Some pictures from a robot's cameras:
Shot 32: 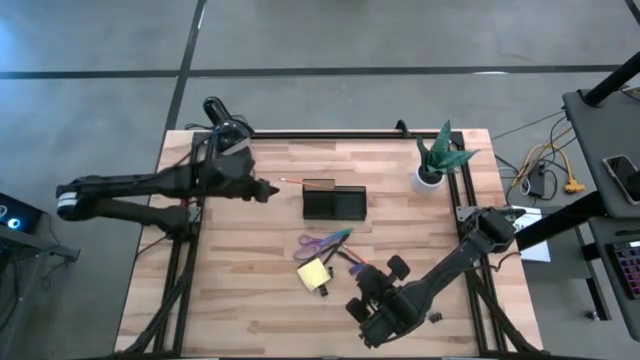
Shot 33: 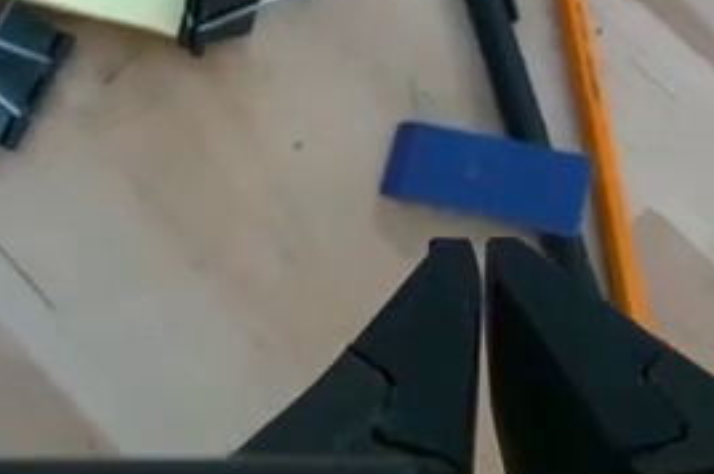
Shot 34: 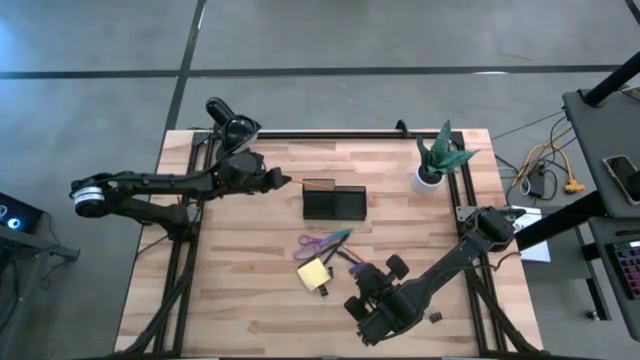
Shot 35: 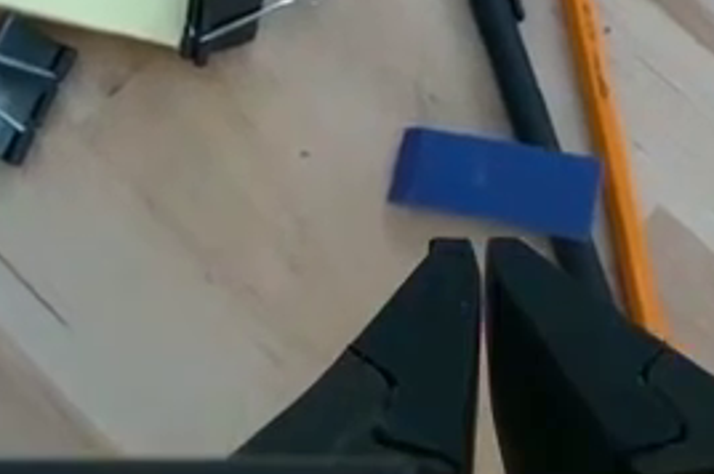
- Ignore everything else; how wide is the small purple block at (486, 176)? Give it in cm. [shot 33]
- The small purple block at (486, 176) is approximately 2.1 cm in width.
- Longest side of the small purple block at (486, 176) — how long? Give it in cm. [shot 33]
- Measured along its longest side, the small purple block at (486, 176) is about 5.1 cm.
